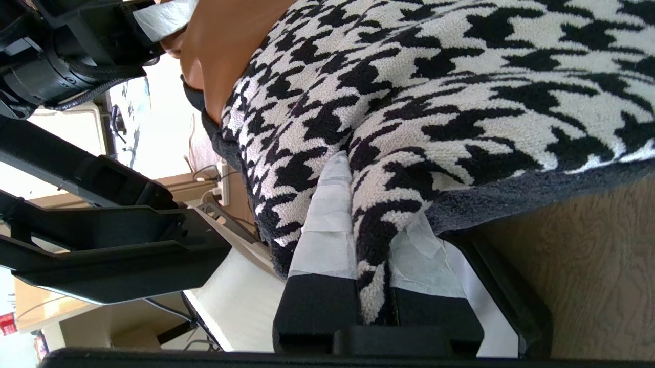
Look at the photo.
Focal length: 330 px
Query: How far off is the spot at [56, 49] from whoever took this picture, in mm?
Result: About 301 mm.
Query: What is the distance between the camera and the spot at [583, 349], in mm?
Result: About 586 mm.
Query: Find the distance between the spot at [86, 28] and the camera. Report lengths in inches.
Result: About 11.0 in.
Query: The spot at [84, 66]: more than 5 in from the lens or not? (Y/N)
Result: Y.
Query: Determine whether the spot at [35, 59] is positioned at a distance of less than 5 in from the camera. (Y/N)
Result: N.
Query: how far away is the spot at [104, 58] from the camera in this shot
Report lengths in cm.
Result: About 29.6 cm.
